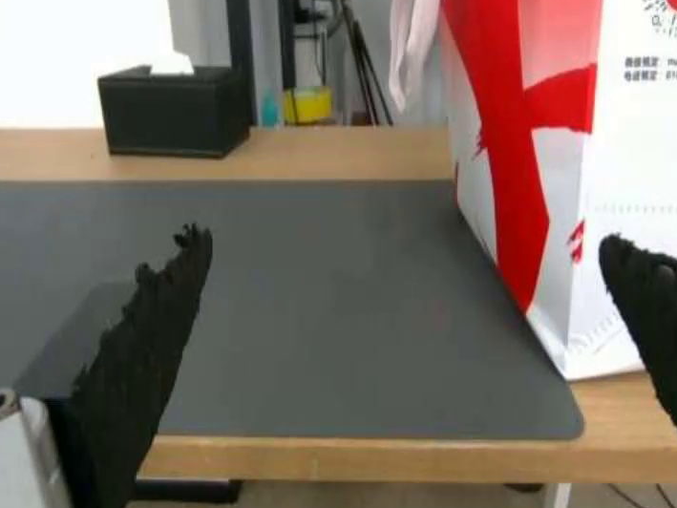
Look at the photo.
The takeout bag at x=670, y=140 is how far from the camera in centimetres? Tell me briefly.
27.0 centimeters, roughly.
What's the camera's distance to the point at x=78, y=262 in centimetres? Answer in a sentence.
The point at x=78, y=262 sits about 49.4 centimeters away.
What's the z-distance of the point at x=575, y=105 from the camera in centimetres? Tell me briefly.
About 27.4 centimeters.
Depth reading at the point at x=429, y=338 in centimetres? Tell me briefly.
About 37.0 centimeters from the camera.
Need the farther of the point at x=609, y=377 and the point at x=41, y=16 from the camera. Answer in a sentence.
I'd go with the point at x=41, y=16.
